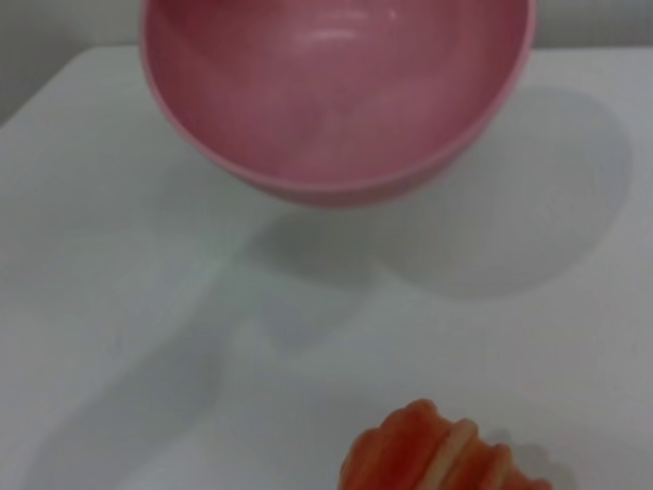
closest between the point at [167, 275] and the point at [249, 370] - the point at [249, 370]
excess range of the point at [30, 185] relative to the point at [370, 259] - 154 millimeters
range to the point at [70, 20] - 638 millimeters
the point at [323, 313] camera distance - 350 millimeters
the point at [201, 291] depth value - 384 millimeters
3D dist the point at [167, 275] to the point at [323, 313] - 115 millimeters
